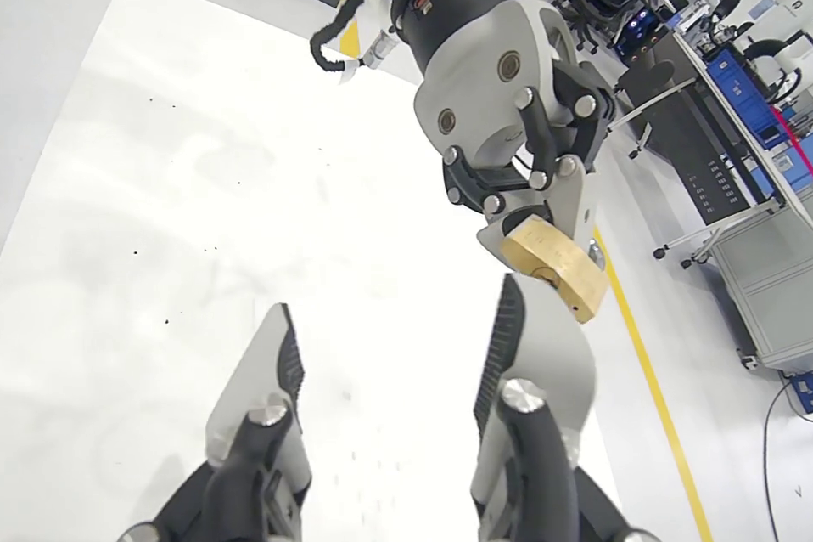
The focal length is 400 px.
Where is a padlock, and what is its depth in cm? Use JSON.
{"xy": [557, 264], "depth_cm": 16.3}
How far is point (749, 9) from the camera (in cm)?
289.9
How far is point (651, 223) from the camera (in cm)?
264.1
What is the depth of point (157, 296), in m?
0.322
